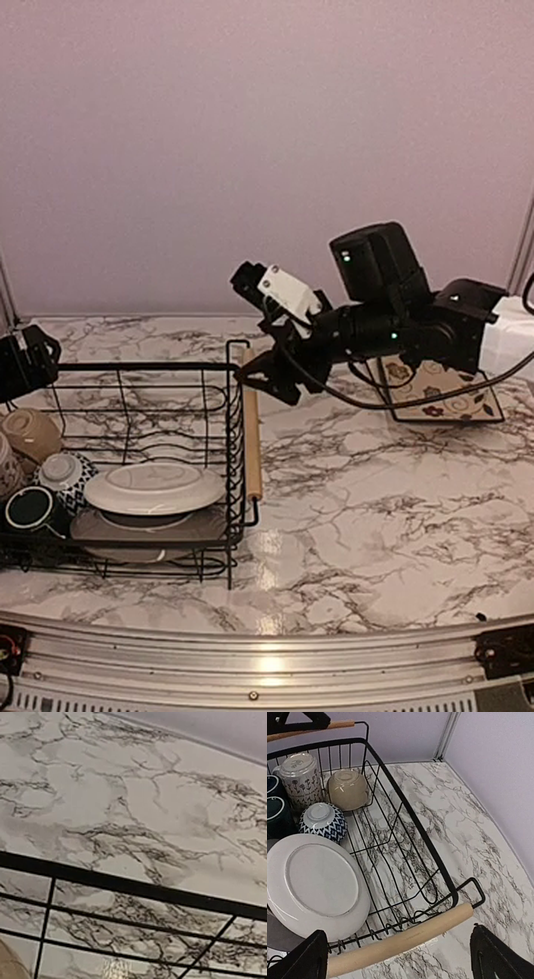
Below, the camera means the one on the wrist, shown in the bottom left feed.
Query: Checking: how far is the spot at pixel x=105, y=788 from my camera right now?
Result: About 49.5 centimeters.
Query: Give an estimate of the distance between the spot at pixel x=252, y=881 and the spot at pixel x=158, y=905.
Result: roughly 12.3 centimeters
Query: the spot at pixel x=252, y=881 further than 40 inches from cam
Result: Nope
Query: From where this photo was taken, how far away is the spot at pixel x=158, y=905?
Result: Somewhere near 42.5 centimeters.
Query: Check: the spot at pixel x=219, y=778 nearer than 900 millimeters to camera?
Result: Yep
